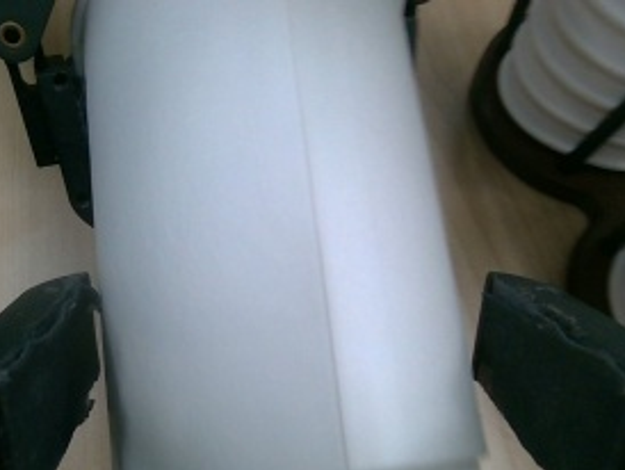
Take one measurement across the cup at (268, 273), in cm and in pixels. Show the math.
Physical span ≈ 6.0 cm
Endpoints: (101, 288), (447, 257)
Apparent span = √((447 - 101)² + (288 - 257)²) = 347 px
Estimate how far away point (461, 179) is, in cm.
21.8
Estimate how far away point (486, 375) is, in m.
0.090
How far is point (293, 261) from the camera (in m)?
0.075
